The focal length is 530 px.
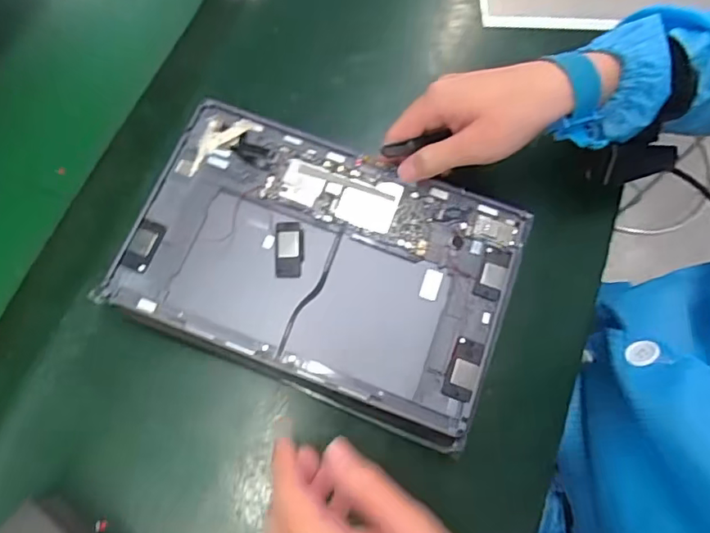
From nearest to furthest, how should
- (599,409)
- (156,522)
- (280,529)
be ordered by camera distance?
(280,529) → (156,522) → (599,409)

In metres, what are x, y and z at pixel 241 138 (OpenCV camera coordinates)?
(-0.085, -0.096, 0.394)

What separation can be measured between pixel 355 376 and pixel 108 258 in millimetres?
201

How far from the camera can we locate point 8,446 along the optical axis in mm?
329

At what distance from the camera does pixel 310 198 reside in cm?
38.3

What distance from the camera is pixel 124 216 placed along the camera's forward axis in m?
0.396

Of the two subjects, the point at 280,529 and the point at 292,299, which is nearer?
the point at 280,529

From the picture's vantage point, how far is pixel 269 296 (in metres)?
0.363

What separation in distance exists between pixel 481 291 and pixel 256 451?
0.187 metres

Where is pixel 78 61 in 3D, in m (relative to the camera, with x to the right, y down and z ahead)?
(-0.353, -0.262, 0.658)

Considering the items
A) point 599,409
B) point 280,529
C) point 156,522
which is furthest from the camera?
point 599,409

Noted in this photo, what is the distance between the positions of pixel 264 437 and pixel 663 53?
0.356m

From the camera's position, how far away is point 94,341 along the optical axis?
0.360 metres

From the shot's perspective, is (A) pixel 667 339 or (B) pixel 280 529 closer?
(B) pixel 280 529

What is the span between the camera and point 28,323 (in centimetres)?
36.1

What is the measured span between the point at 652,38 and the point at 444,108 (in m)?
0.134

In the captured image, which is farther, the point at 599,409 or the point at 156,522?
the point at 599,409

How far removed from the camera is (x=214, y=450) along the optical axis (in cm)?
35.0

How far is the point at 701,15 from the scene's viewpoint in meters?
0.380

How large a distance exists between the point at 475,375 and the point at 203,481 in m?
0.191

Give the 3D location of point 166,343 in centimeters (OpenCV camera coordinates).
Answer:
(-13.1, 5.3, 36.1)

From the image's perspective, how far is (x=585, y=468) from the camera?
0.368 m

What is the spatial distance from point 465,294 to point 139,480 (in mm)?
250
